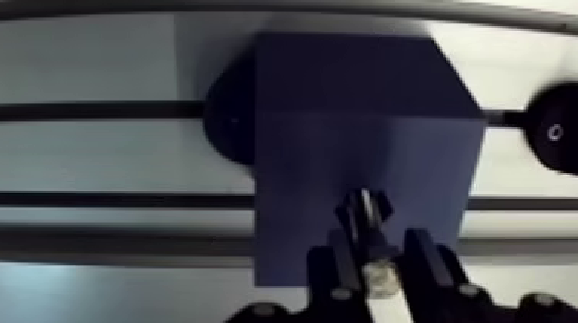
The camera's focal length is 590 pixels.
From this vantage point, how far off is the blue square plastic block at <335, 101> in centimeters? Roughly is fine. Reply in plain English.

19 centimeters, roughly.

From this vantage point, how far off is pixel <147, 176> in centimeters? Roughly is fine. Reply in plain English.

27 centimeters, roughly.

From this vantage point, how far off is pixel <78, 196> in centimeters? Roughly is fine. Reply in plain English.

28 centimeters, roughly.

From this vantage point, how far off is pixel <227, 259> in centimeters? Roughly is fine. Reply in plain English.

29 centimeters, roughly.

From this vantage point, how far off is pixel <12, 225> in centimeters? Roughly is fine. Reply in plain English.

29 centimeters, roughly.

